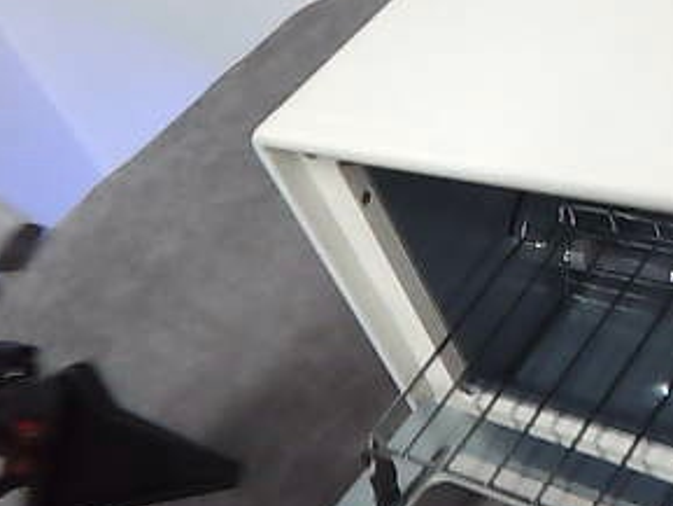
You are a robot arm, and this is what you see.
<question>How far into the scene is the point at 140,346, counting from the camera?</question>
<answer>0.712 meters</answer>
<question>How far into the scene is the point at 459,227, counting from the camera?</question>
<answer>0.480 meters</answer>
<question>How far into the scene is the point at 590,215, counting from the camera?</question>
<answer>0.502 meters</answer>
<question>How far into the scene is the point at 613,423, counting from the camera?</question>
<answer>0.439 meters</answer>
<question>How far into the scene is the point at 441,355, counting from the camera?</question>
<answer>0.477 meters</answer>
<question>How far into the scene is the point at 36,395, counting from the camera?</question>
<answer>0.416 meters</answer>
